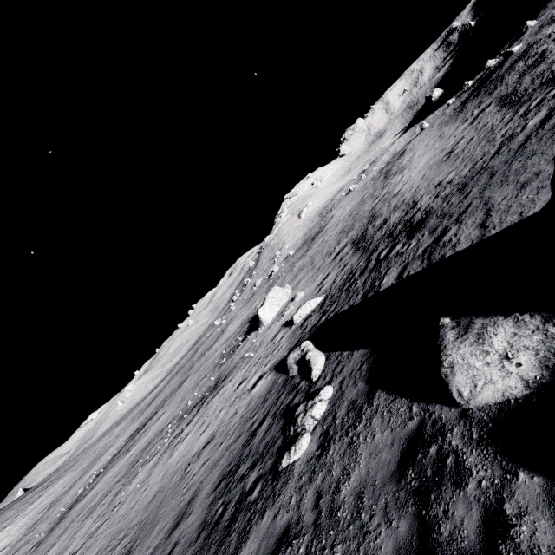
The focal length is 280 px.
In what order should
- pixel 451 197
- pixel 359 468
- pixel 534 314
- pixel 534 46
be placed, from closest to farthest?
pixel 534 314 → pixel 359 468 → pixel 451 197 → pixel 534 46

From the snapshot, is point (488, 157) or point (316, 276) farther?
point (316, 276)

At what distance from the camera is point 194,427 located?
70.3ft

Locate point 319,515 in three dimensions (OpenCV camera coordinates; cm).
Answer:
(96, 543, 633)

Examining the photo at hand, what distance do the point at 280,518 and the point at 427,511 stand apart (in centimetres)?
435

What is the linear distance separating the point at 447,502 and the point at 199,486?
12.5 meters

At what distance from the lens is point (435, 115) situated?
2474 inches

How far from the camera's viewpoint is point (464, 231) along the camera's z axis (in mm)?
10906

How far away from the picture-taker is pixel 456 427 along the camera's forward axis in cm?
516

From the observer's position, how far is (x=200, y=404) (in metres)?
25.5

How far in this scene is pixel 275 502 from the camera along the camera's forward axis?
7.86m

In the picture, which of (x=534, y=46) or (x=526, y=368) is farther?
(x=534, y=46)

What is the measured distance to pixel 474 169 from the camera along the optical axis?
1631cm

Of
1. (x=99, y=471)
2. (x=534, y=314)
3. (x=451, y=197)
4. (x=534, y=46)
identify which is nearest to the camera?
(x=534, y=314)

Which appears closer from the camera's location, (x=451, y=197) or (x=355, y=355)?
(x=355, y=355)

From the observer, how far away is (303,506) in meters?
6.93

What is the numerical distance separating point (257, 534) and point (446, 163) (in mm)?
27692

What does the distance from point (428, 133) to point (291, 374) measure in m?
47.7

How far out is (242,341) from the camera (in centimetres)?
3444

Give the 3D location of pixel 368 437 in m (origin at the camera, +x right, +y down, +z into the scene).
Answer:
(2.24, 3.95, 6.85)

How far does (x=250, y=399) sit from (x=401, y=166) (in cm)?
4112

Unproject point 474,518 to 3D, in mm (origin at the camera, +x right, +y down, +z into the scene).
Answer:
(2815, 3433, 3959)

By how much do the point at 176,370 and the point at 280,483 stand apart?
69204 mm
